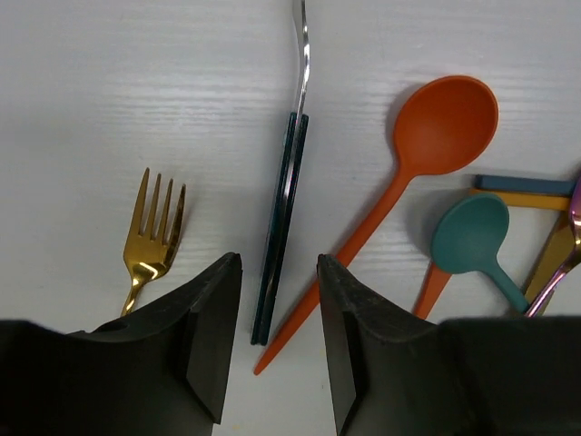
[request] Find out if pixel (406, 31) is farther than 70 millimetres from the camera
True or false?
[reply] true
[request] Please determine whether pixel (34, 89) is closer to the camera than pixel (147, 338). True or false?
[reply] false
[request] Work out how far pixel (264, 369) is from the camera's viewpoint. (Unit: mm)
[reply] around 192 millimetres
